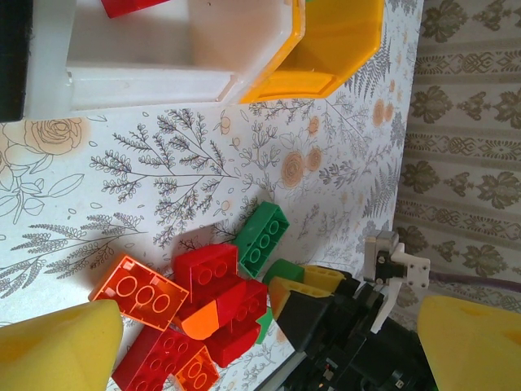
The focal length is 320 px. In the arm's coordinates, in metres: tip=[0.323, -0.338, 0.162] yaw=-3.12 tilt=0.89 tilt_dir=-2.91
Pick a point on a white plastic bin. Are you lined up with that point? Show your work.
White plastic bin: at (176, 52)
Where the gripper would land if it went straight down: (78, 213)
Gap right in the image ~ 0.073 m
Gap up in the image ~ 0.091 m
Image right, in the arm's axes = (cos(yaw), sin(yaw)) = (cos(-3.12), sin(-3.12)) = (-1.000, -0.022)
Image up, in the arm's axes = (-sin(yaw), cos(yaw)) = (0.022, -1.000)
Move = gap right * image right + gap up * image up = 0.073 * (-1.000, -0.022) + 0.091 * (0.022, -1.000) = (-0.071, -0.093) m
New position = tip + move = (0.323, -0.338) + (-0.071, -0.093) = (0.252, -0.431) m
Distance to move = sqrt((-0.071)**2 + (-0.093)**2) = 0.117 m
Lined up (within 0.02 m)? 0.117 >= 0.02, so no
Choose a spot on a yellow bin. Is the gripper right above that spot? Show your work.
Yellow bin: at (343, 36)
Where the gripper would land if it went straight down: (78, 213)
Gap right in the image ~ 0.205 m
Gap up in the image ~ 0.112 m
Image right, in the arm's axes = (cos(yaw), sin(yaw)) = (cos(-3.12), sin(-3.12)) = (-1.000, -0.022)
Image up, in the arm's axes = (-sin(yaw), cos(yaw)) = (0.022, -1.000)
Move = gap right * image right + gap up * image up = 0.205 * (-1.000, -0.022) + 0.112 * (0.022, -1.000) = (-0.203, -0.117) m
New position = tip + move = (0.323, -0.338) + (-0.203, -0.117) = (0.120, -0.455) m
Distance to move = sqrt((-0.203)**2 + (-0.117)**2) = 0.234 m
Lined up (within 0.02 m)? 0.234 >= 0.02, so no
